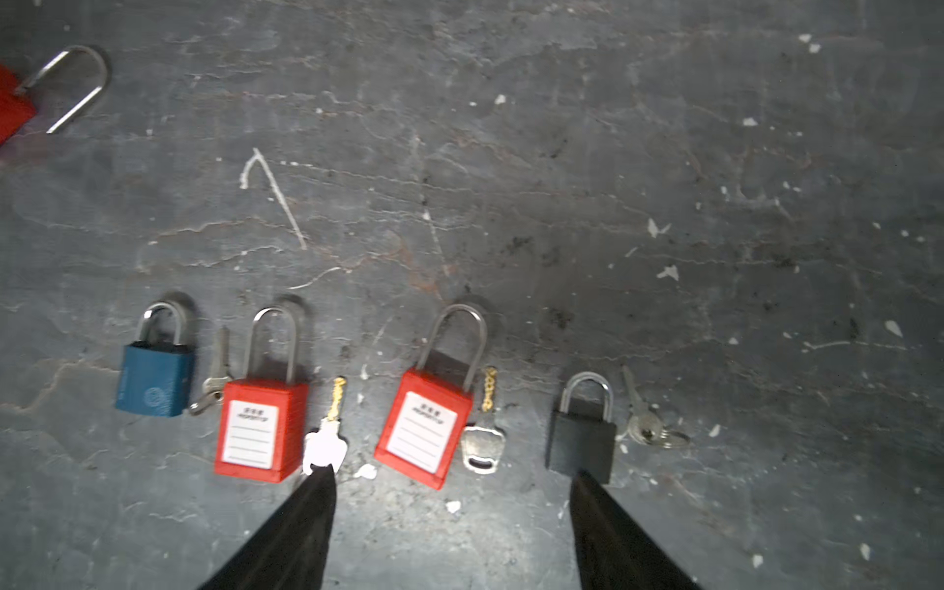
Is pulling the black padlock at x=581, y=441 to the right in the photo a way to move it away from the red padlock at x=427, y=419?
Yes.
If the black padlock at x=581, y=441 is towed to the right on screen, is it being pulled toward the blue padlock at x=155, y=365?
No.
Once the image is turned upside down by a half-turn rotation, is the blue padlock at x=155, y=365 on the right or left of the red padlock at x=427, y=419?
Right.
